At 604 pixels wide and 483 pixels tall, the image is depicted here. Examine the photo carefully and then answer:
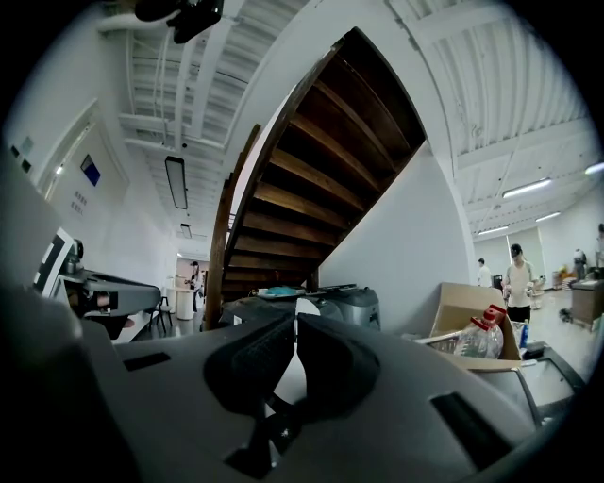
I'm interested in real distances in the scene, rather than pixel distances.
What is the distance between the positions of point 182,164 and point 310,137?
1.31 m

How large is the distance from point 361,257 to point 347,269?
0.768 feet

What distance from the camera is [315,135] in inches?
31.58

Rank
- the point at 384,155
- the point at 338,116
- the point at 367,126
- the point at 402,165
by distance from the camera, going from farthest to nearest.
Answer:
the point at 402,165 → the point at 384,155 → the point at 367,126 → the point at 338,116

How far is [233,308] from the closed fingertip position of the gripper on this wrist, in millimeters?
704

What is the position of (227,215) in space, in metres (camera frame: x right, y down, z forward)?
(-0.785, -0.324, 1.462)

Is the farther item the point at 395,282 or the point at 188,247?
the point at 188,247

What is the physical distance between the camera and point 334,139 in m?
0.94

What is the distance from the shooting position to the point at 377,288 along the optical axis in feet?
4.40

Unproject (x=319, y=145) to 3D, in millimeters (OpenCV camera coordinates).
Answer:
(141, -683, 860)

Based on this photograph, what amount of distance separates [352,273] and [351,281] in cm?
10.1

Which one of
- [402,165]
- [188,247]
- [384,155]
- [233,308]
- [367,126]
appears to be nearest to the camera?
[233,308]

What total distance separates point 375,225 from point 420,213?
475 millimetres

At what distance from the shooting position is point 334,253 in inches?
71.27

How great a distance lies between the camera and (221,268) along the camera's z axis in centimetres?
135.8

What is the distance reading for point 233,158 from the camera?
1247mm

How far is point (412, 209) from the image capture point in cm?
114.3

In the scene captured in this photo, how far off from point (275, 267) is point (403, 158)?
1872 mm

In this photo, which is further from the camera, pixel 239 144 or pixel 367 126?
pixel 239 144

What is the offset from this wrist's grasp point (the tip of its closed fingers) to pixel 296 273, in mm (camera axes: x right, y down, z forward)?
(-25, 350, 1890)

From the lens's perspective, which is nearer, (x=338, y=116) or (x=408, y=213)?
(x=338, y=116)

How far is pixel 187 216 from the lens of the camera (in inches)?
109.90

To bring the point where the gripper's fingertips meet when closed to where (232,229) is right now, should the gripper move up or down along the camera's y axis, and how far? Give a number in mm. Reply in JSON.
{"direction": "up", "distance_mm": 185}

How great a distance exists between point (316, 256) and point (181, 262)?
14.408ft

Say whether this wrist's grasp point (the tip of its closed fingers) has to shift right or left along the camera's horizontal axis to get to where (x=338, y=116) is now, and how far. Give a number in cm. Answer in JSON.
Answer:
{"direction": "right", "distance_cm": 27.1}

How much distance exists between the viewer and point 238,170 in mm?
1182

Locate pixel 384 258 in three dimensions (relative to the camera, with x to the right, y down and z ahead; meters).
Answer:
(0.872, 0.135, 1.322)
